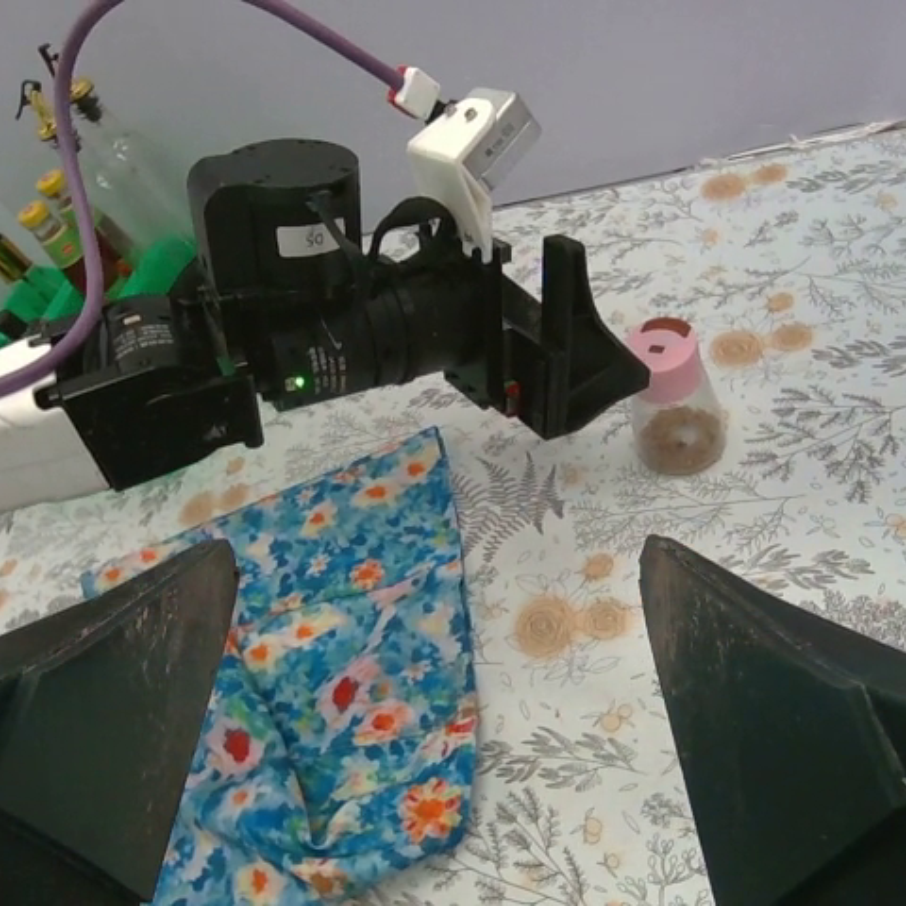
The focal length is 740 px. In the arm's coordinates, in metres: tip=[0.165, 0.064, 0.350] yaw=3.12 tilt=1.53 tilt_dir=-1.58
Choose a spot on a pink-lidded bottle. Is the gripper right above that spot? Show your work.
Pink-lidded bottle: at (678, 419)
Going straight down, the gripper lands at: (675, 852)
Error right in the picture ~ 0.055 m
Error up in the picture ~ 0.243 m
Picture right, in the arm's axes = (cos(yaw), sin(yaw)) = (cos(3.12), sin(3.12)) = (-1.000, 0.022)
Picture up, in the arm's axes = (-sin(yaw), cos(yaw)) = (-0.022, -1.000)
Move = error right * picture right + error up * picture up = 0.055 * (-1.000, 0.022) + 0.243 * (-0.022, -1.000) = (-0.060, -0.242) m
Target = tip + move = (0.165, 0.064) + (-0.060, -0.242) = (0.105, -0.178) m
Distance to move = sqrt((-0.060)**2 + (-0.242)**2) = 0.249 m
Lined up (within 0.02 m)? 0.249 >= 0.02, so no
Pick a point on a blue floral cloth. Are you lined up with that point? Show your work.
Blue floral cloth: at (335, 759)
Going straight down, the gripper lands at: (675, 852)
Error right in the picture ~ -0.207 m
Error up in the picture ~ 0.067 m
Picture right, in the arm's axes = (cos(yaw), sin(yaw)) = (cos(3.12), sin(3.12)) = (-1.000, 0.022)
Picture up, in the arm's axes = (-sin(yaw), cos(yaw)) = (-0.022, -1.000)
Move = error right * picture right + error up * picture up = -0.207 * (-1.000, 0.022) + 0.067 * (-0.022, -1.000) = (0.206, -0.072) m
Target = tip + move = (0.165, 0.064) + (0.206, -0.072) = (0.371, -0.008) m
Distance to move = sqrt(0.206**2 + (-0.072)**2) = 0.218 m
Lined up (within 0.02 m)? 0.218 >= 0.02, so no
